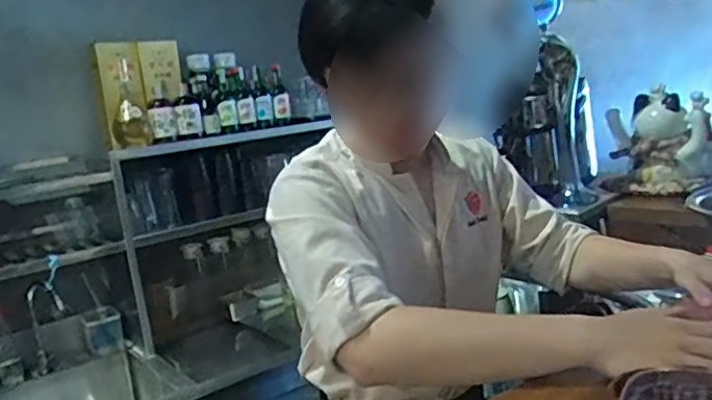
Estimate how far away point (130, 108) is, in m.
1.77
